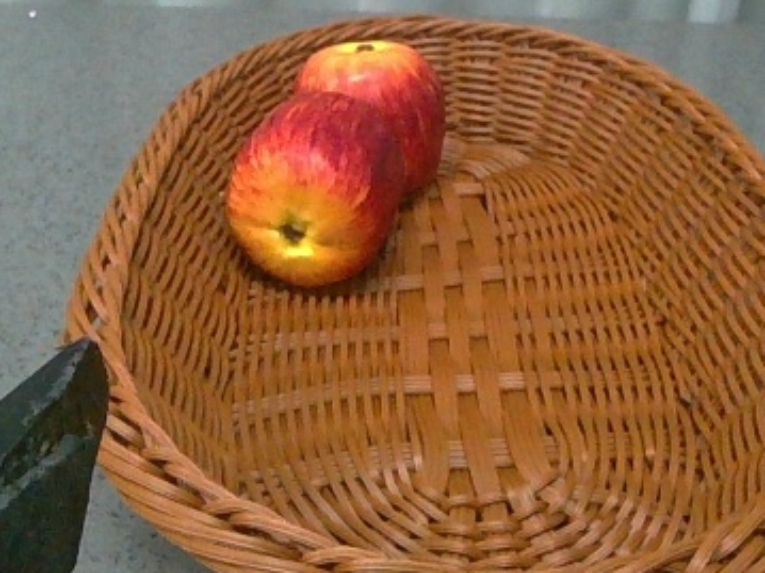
[request] Is the brown woven wicker basket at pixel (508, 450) beyond where the jaws end up after a 5 centimetres advance along their pointing direction?
[reply] yes
[request] In the wrist-mounted camera's picture, how far above or below the tool's aim does the brown woven wicker basket appear? A rough figure will do. Don't use digits.
[reply] down by fourteen centimetres
[request] Would the apple at pixel (318, 173) remain out ahead of the end effector after it moves 10 centimetres forward?
[reply] yes
[request] lateral offset of the apple at pixel (318, 173) from the end effector's fingertips. A rough figure will do. Don't use digits.
[reply] left by three centimetres
